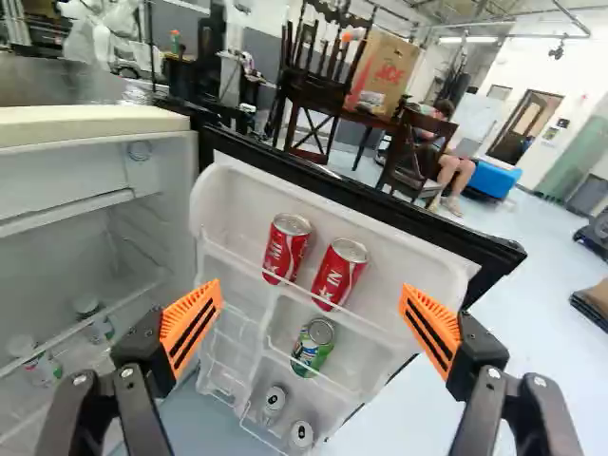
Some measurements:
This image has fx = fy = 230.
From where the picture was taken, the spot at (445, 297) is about 26.9 cm away.
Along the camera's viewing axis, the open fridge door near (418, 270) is 30.2 cm out.
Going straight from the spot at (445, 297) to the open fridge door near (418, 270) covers 4.6 cm.
